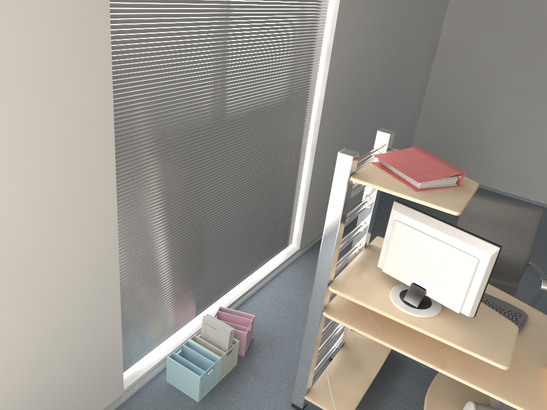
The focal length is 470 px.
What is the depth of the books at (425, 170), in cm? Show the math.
Opposite edges: (374, 154), (464, 173)
Actual size ≈ 41.9 cm
Size in pixels = √((464 - 374)² + (173 - 154)²) = 92 px
Depth = focal length · actual size / size in pixels = 470 · 41.9 / 92 = 214.1 cm
